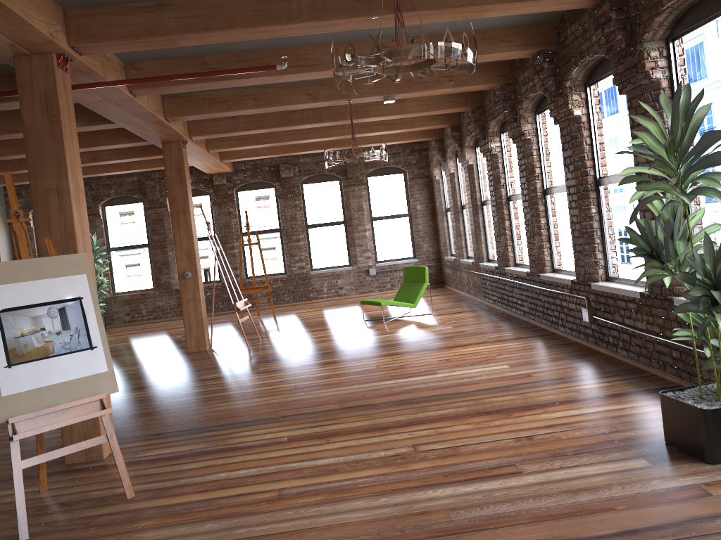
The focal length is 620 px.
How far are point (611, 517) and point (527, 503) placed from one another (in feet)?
1.35

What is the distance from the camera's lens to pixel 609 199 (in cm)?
611

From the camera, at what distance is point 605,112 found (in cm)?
602

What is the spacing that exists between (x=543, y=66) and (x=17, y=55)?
478 centimetres

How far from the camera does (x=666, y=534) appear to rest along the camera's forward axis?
2.77m

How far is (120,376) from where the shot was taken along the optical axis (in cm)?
793

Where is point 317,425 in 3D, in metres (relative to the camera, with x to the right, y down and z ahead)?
(-0.34, 1.46, 4.95)

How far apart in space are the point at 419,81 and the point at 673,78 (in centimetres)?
227

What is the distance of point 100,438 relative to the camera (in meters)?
3.90

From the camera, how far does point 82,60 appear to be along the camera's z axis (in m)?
4.92

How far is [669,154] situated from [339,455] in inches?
109

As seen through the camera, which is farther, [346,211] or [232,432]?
[346,211]

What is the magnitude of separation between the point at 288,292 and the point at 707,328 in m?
11.0

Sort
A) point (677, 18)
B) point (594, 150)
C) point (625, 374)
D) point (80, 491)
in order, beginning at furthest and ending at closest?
point (594, 150)
point (625, 374)
point (677, 18)
point (80, 491)

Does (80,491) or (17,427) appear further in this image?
(80,491)

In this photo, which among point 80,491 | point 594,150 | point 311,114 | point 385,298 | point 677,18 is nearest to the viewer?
point 80,491

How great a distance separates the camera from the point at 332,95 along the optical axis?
25.3 ft

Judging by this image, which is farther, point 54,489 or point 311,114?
point 311,114

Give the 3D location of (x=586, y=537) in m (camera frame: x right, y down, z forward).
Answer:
(1.02, 1.34, 2.82)

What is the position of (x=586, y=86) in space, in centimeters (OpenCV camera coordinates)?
(228, -156, 627)

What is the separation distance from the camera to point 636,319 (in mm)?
5513

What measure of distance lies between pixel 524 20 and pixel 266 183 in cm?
875

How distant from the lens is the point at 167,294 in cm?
1380
